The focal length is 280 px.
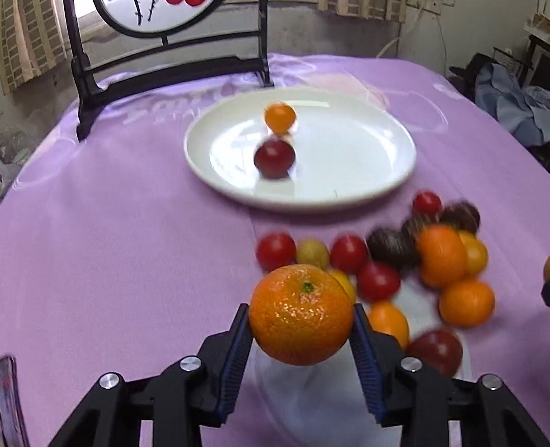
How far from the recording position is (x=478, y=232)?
23.4 centimetres

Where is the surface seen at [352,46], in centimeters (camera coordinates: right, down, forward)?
(30.8, -76.3, 98.4)

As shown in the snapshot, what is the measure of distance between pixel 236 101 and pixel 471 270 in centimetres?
34.6

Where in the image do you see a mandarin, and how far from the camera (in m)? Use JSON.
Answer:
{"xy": [302, 313], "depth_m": 0.097}

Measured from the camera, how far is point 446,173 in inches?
11.60

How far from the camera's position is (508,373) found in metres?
0.136

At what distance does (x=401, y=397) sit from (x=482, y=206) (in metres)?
0.292

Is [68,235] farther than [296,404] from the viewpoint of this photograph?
Yes

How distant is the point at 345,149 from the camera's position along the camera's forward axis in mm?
314

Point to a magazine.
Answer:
(5, 425)

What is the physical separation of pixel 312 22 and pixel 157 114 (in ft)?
2.830

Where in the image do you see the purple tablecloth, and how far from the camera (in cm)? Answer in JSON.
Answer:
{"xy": [100, 263], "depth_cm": 22.1}

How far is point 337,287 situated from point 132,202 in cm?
24.5

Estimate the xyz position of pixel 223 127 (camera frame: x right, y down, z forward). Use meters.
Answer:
(-0.067, -0.122, 0.338)

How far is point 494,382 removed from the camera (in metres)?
0.053

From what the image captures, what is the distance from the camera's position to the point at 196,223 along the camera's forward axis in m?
0.249

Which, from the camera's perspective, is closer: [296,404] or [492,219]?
[296,404]

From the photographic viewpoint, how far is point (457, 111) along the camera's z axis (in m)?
0.407

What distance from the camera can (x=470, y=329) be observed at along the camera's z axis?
0.550 ft

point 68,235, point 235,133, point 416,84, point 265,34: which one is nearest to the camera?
point 68,235
